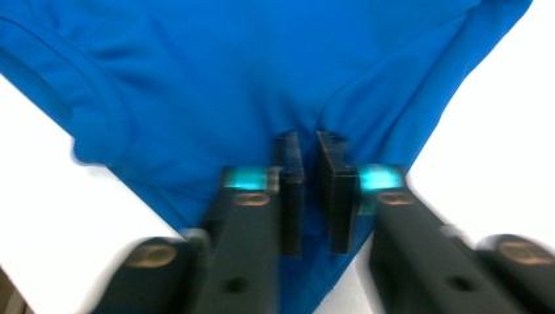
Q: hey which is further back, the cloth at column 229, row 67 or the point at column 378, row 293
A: the cloth at column 229, row 67
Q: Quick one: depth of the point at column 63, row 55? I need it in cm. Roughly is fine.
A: 14 centimetres
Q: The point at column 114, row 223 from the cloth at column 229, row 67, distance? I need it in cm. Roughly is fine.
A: 9 centimetres
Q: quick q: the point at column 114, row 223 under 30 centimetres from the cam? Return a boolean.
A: true
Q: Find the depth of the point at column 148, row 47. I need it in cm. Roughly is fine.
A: 14 centimetres
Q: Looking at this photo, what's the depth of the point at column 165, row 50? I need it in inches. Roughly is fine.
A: 6 inches
